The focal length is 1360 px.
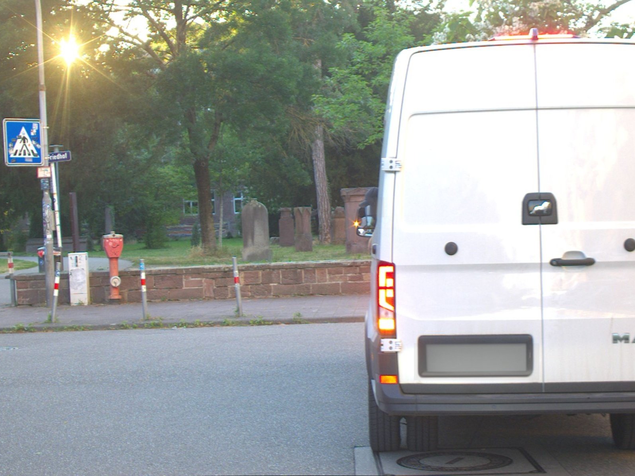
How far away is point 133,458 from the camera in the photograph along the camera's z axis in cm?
888

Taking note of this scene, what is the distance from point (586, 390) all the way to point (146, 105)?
3381cm

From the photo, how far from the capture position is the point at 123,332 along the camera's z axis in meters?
20.3

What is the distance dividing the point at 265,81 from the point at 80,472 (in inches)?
1281

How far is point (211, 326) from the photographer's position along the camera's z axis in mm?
20920

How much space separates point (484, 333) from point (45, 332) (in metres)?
14.4

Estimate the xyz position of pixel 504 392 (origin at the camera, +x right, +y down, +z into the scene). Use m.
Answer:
(1.06, 0.87, 7.71)

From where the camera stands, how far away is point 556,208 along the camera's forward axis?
7667mm

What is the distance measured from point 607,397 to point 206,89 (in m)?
32.3

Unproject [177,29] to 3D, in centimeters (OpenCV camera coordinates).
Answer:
(-515, -766, 5013)

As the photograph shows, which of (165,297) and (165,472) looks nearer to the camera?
(165,472)

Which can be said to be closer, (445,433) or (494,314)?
(494,314)

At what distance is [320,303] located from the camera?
23.2m

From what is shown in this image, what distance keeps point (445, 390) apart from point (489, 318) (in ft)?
1.58

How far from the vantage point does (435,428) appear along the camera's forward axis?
861cm

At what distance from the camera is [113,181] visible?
7236 centimetres

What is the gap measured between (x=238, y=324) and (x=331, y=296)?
134 inches

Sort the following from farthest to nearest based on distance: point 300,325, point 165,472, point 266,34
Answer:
1. point 266,34
2. point 300,325
3. point 165,472

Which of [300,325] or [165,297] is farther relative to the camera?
[165,297]

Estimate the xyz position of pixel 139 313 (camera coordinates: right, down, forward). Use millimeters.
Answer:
(-2943, 1245, 22489)

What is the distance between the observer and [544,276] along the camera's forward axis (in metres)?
7.70

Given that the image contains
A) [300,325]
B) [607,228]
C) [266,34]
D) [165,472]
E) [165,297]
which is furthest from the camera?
[266,34]

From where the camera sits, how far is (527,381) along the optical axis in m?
7.72
